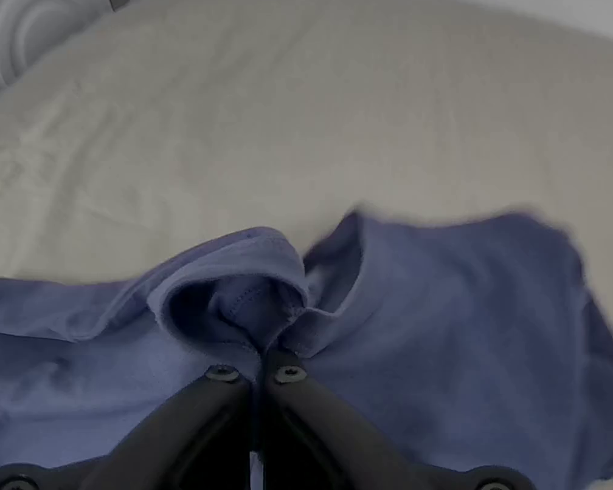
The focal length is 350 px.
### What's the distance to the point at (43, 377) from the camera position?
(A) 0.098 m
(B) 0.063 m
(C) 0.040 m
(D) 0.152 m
(D)

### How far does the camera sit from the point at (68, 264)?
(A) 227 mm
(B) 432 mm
(A)

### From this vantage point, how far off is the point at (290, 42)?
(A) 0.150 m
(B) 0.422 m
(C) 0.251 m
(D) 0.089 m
(B)

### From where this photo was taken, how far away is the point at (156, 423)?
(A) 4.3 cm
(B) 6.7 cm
(B)

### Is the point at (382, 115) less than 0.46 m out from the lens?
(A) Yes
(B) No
(A)

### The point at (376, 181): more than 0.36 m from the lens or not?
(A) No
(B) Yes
(A)

